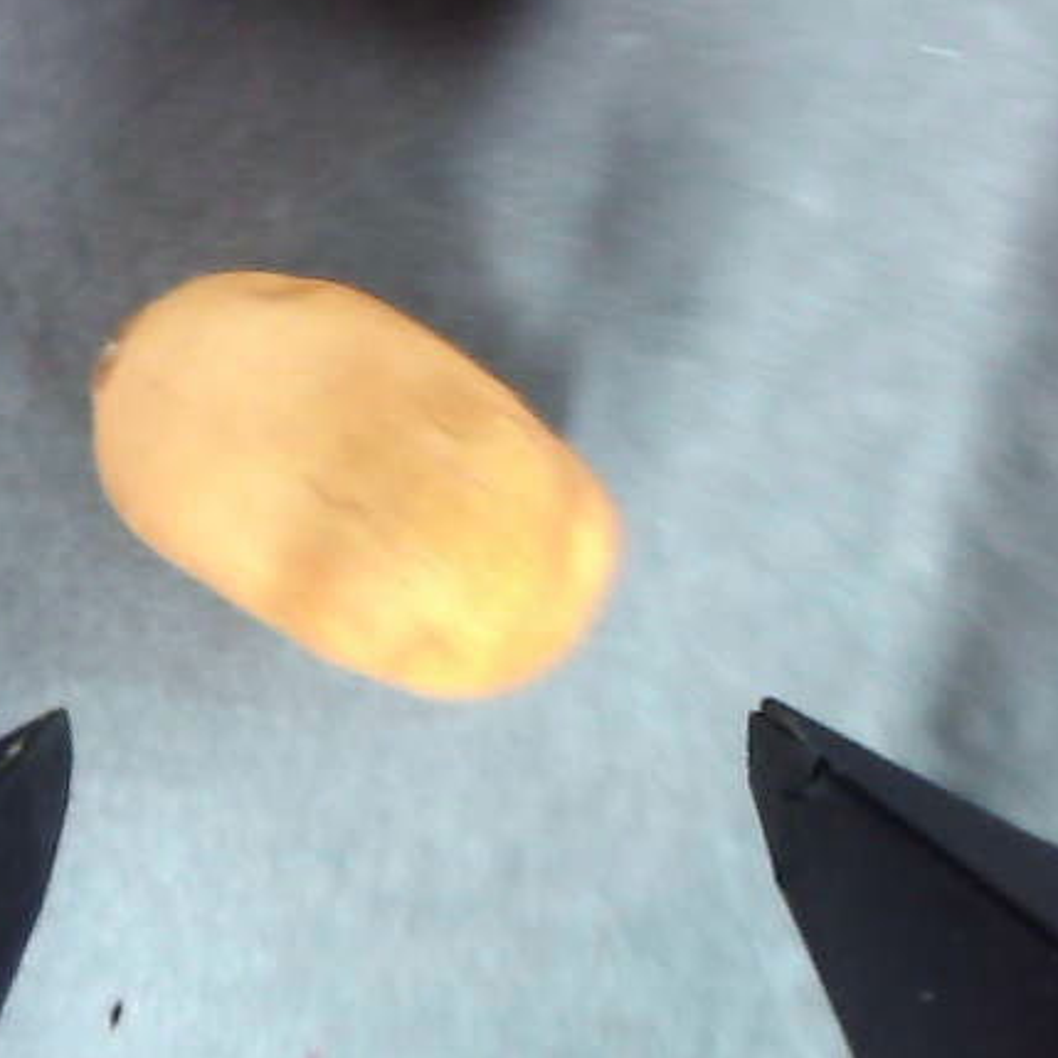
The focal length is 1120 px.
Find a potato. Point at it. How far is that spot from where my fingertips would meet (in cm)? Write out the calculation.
Where the fingertips would meet: at (412, 741), depth: about 13.3 cm
Potato: at (351, 479), depth: about 16.8 cm
Forward = object depth - fingertip depth = 16.8 - 13.3 = 3.5 cm
Right of the fingertips: about -0.9 cm
Down from the fingertips: about -3.2 cm
Straight-line distance = sqrt(forward^2 + right^2 + down^2) = sqrt(3.5^2 + (-0.9)^2 + (-3.2)^2) = 4.8 cm
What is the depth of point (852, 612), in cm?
27.2
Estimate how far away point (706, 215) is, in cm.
25.1
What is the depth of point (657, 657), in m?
0.255
